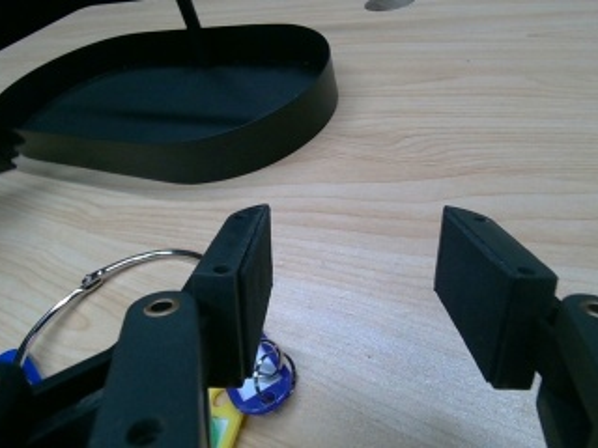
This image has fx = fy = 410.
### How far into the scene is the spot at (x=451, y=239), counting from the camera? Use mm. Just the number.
95

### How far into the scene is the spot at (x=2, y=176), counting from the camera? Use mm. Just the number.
308

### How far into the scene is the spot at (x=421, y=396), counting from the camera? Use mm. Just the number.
129

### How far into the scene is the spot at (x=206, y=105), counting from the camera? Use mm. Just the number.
312

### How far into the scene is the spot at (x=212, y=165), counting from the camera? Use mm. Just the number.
232

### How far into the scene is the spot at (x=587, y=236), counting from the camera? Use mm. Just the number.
156

